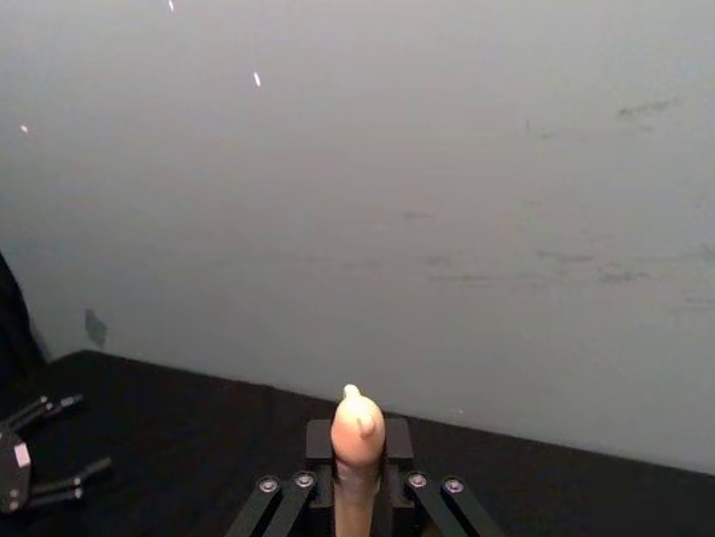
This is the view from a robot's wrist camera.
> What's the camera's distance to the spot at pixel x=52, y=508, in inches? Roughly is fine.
It's roughly 15 in from the lens.
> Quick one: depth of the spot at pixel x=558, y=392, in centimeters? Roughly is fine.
Looks like 46 cm.
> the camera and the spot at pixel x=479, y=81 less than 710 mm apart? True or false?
True.
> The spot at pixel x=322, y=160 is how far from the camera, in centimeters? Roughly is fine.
Roughly 48 cm from the viewpoint.
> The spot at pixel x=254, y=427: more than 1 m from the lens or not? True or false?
False.
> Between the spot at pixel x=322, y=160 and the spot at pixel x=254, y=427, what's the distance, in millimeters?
Straight line: 306 mm.
